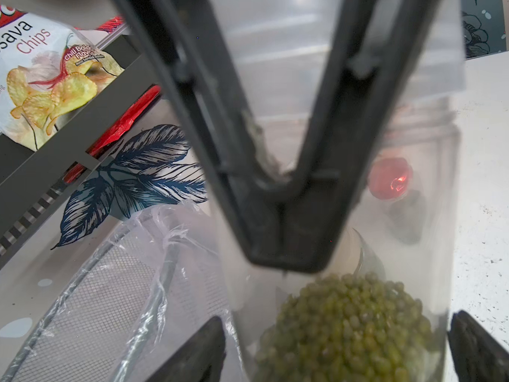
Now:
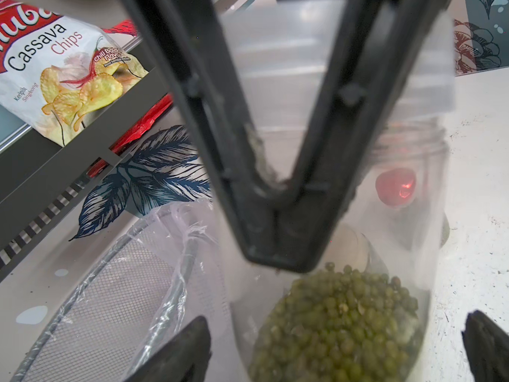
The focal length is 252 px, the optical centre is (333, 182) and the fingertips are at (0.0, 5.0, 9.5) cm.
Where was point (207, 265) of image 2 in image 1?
[190, 271]
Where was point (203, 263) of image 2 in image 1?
[185, 269]
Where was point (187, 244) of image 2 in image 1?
[167, 250]
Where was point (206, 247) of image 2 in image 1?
[188, 251]
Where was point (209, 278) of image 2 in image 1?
[192, 284]
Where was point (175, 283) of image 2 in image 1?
[154, 292]
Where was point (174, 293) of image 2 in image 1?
[153, 303]
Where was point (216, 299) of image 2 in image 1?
[200, 305]
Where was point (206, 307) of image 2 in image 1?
[190, 315]
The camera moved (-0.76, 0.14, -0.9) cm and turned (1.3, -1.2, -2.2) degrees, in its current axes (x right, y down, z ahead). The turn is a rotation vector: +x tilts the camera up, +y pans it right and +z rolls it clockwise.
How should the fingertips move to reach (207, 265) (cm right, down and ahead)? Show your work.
Same point in image 1: (190, 271)
Lens distortion: small
Without the rotation = (190, 271) rotated by (-1.3, 1.2, 2.2) degrees = (192, 271)
Parallax in x = 192 − 207 = -15 px
Pixels from centre = 192 − 333 = -141 px
Depth = (focal length × move right − pixels from centre × move ahead) ÷ parallax = (252 × (-0.76) − (-141) × (-0.9)) ÷ (-15) = (-191.52 − 126.9) ÷ (-15) = -318.42 ÷ (-15) = 21.2 cm
Right of the camera ≈ -10.6 cm
Down from the camera ≈ 6.6 cm
From the fingertips = (right, down, depth) − fingertips = (-10.6, 6.6, 21.2) − (0.0, 5.0, 9.5) = (-10.6, 1.6, 11.7) cm
Is that point where the fingertips would close? no
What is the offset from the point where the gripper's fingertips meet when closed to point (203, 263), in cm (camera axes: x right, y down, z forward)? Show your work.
Same point in image 1: (185, 269)
Lens distortion: small
Without the rotation = (185, 269) rotated by (-1.3, 1.2, 2.2) degrees = (188, 269)
Parallax in x = 188 − 203 = -15 px
Pixels from centre = 188 − 333 = -145 px
Depth = (focal length × move right − pixels from centre × move ahead) ÷ parallax = (252 × (-0.76) − (-145) × (-0.9)) ÷ (-15) = (-191.52 − 130.5) ÷ (-15) = -322.02 ÷ (-15) = 21.5 cm
Right of the camera ≈ -11.0 cm
Down from the camera ≈ 6.5 cm
From the fingertips = (right, down, depth) − fingertips = (-11.0, 6.5, 21.5) − (0.0, 5.0, 9.5) = (-11.0, 1.5, 12.0) cm
Is that point where the fingertips would close? no
